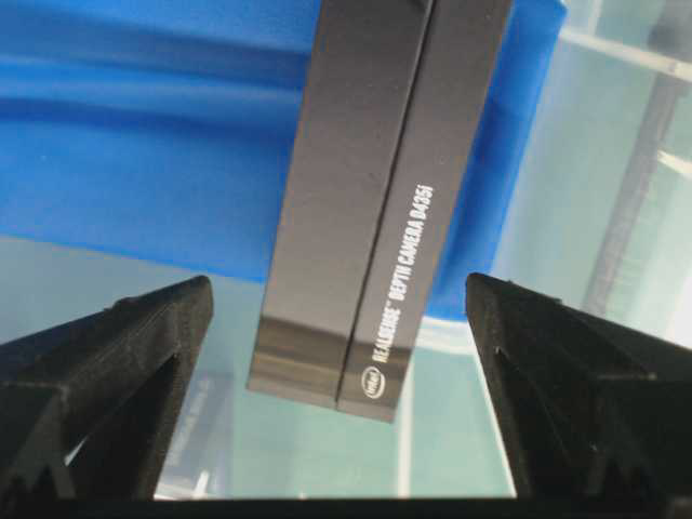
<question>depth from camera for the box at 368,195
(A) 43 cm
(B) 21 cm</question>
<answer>B</answer>
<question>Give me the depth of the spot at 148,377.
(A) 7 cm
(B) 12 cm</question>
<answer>B</answer>
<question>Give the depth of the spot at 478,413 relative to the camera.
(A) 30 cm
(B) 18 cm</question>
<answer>A</answer>
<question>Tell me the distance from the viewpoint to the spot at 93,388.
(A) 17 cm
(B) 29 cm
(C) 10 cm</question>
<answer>C</answer>
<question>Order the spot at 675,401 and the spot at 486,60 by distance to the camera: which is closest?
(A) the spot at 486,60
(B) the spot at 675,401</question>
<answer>B</answer>
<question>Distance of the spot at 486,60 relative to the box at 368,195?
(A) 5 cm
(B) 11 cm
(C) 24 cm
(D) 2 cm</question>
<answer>A</answer>
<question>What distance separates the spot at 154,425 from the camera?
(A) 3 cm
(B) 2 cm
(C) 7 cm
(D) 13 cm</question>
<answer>D</answer>
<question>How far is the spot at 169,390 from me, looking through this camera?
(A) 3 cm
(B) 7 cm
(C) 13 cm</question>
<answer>C</answer>
